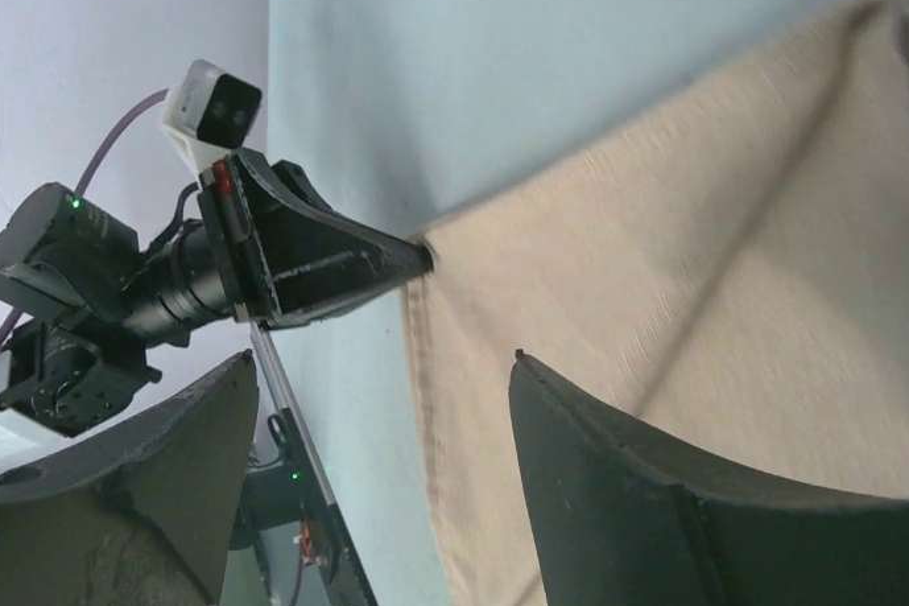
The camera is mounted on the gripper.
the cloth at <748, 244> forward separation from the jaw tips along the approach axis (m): 0.02
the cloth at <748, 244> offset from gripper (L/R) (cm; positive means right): 9
